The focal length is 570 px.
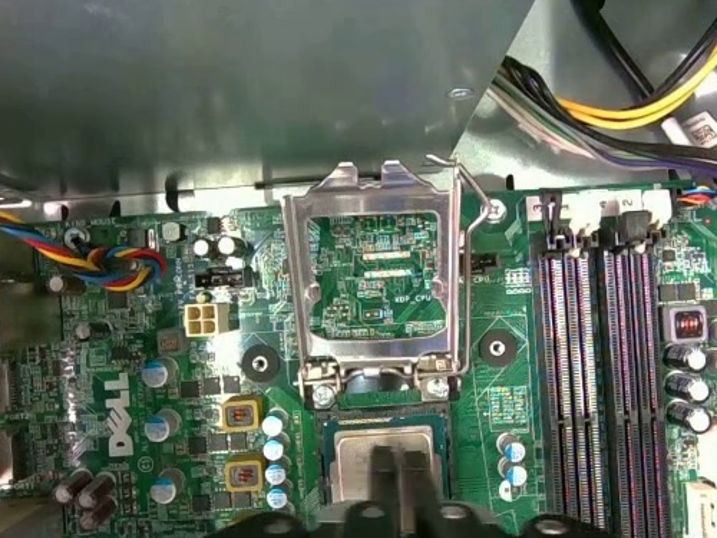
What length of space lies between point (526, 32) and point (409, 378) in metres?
0.124

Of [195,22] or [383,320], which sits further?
[383,320]

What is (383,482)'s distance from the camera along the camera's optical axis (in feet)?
0.444

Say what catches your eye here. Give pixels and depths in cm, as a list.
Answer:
- cpu [382,456]: 15.6 cm
- green motherboard [136,366]: 18.3 cm

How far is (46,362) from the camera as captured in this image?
18.5 centimetres

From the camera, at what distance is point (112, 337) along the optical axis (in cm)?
18.4

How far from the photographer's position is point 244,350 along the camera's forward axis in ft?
0.600

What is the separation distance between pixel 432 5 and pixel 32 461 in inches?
7.26

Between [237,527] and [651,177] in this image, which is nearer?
[237,527]

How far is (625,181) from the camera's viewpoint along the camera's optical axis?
0.622 ft

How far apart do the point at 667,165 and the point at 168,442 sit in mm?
180

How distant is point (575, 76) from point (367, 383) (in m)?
0.125

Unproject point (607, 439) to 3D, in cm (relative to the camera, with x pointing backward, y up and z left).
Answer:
(-17.6, -5.5, -8.0)

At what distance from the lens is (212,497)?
181mm

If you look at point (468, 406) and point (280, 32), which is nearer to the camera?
point (280, 32)

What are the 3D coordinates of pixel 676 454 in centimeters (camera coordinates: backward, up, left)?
(-17.7, -6.0, -10.3)

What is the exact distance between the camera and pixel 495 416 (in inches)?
7.06

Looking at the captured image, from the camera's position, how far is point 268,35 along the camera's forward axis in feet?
0.278
